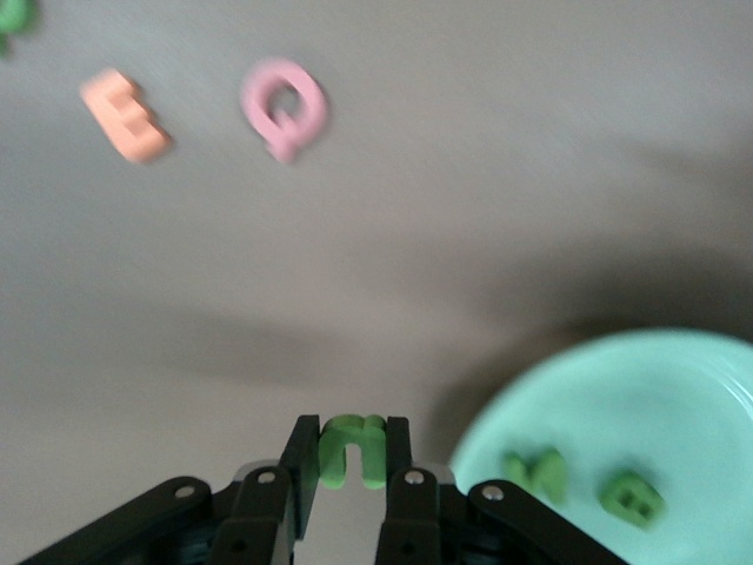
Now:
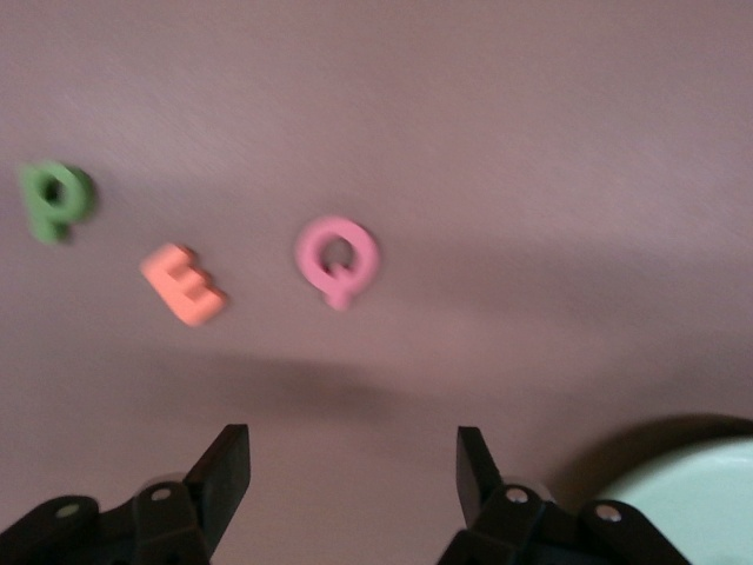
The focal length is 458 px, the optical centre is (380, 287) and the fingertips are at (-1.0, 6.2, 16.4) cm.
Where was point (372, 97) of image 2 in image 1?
out of view
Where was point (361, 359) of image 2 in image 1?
[301, 217]
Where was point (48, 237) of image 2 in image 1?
out of view
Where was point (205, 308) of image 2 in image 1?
[146, 146]
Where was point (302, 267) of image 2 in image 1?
[248, 111]
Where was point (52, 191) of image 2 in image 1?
out of view
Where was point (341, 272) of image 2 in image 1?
[287, 121]
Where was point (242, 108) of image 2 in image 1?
out of view
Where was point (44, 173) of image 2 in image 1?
out of view
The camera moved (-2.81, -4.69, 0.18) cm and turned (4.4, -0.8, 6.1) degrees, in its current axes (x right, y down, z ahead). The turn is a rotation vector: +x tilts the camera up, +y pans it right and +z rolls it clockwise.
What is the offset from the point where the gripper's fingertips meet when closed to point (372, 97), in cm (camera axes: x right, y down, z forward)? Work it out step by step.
Same point in image 1: out of view, so can't triangulate
Estimated depth ≈ 19.4 cm
Right of the camera = (x − centre x) × depth / focal length = (372 − 380) × 19.4 / 458 = -0.3 cm
Down from the camera = (y − centre y) × depth / focal length = (97 − 287) × 19.4 / 458 = -8.0 cm
Offset = (right, down, depth) − fingertips = (-0.3, -8.0, 19.4) − (-1.0, 6.2, 16.4) = (0.7, -14.2, 3.0) cm
Between the fingers? no
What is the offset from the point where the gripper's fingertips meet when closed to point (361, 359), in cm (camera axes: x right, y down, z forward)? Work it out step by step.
Same point in image 1: (301, 217)
Lens distortion: small
Corrected for the turn = (301, 217) rotated by (-4.4, 0.8, -6.1) degrees = (303, 261)
Shift in y = 261 − 359 = -98 px
Pixels from centre = 261 − 287 = -26 px
Depth = (focal length × move down − pixels from centre × move ahead) / shift = (458 × (-4.69) − (-26) × 0.18) / (-98) = (-2148.02 − (-4.68)) / (-98) = -2143.34 / (-98) = 21.9 cm
Right of the camera = (x − centre x) × depth / focal length = (361 − 380) × 21.9 / 458 = -0.9 cm
Down from the camera = (y − centre y) × depth / focal length = (359 − 287) × 21.9 / 458 = 3.4 cm
Offset = (right, down, depth) − fingertips = (-0.9, 3.4, 21.9) − (-1.0, 6.2, 16.4) = (0.1, -2.8, 5.5) cm
Between the fingers? no
